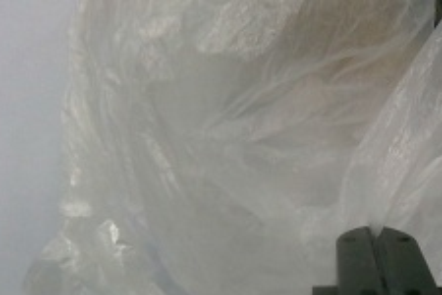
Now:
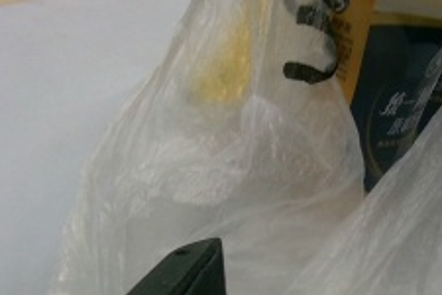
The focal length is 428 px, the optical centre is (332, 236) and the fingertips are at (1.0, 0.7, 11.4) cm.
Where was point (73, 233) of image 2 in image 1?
[76, 120]
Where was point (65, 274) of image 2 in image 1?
[78, 176]
